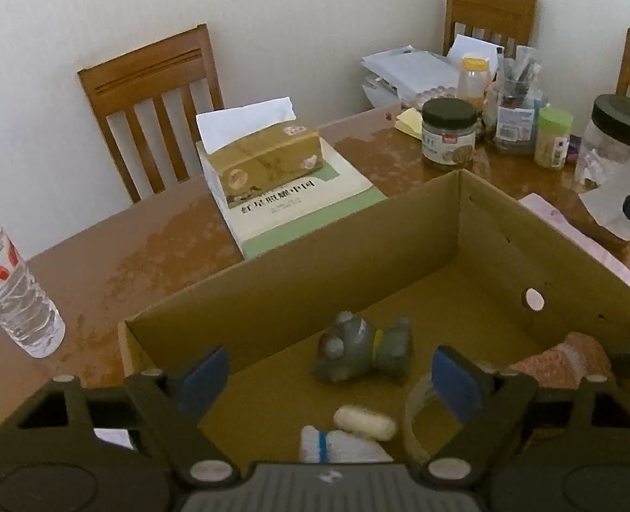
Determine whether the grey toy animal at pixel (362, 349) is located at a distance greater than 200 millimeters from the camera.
Yes
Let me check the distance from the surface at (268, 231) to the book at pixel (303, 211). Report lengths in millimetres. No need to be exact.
44
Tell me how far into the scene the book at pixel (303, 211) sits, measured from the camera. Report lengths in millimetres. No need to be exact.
438
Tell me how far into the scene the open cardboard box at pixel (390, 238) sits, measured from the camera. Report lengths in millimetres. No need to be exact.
311
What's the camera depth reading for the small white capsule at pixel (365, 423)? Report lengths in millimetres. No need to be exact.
242
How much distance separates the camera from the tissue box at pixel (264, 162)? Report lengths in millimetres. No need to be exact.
447
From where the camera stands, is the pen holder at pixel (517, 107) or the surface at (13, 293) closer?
surface at (13, 293)
